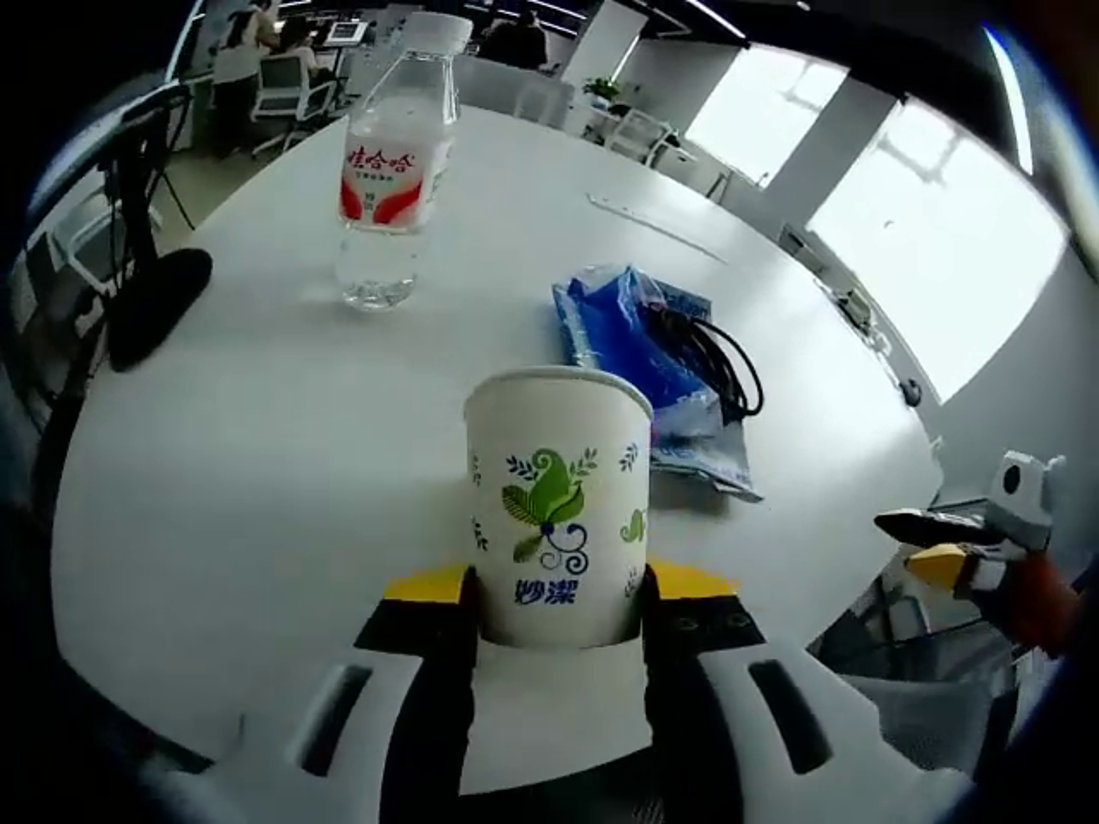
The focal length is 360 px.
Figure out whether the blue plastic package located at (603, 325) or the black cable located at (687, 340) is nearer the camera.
blue plastic package
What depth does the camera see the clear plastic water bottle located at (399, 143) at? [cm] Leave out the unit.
11.8
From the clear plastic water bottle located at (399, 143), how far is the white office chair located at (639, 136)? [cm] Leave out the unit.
357.4
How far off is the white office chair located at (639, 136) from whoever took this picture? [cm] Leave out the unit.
261.8
